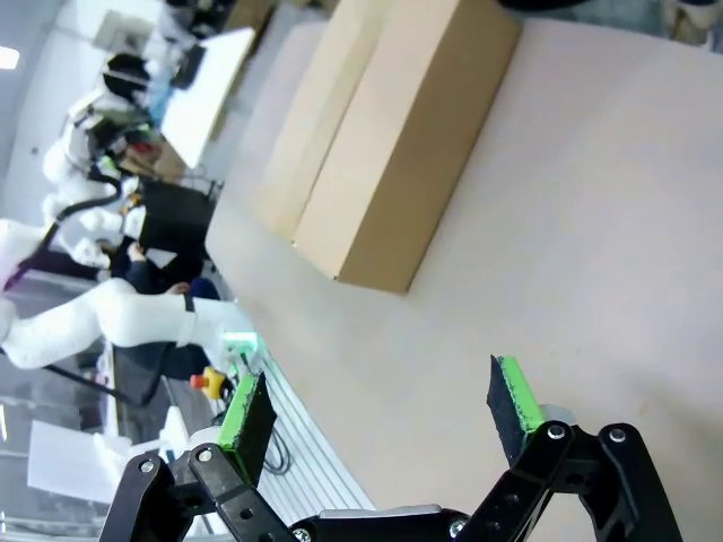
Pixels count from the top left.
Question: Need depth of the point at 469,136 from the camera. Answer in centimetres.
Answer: approximately 41.6 centimetres

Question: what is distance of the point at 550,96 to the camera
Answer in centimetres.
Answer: approximately 36.3 centimetres

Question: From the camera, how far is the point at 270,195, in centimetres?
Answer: approximately 54.9 centimetres

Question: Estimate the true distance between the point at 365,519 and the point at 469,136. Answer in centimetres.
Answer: approximately 41.2 centimetres

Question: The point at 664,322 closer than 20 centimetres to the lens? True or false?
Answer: false

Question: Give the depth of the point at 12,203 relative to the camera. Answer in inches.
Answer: approximately 196.4 inches

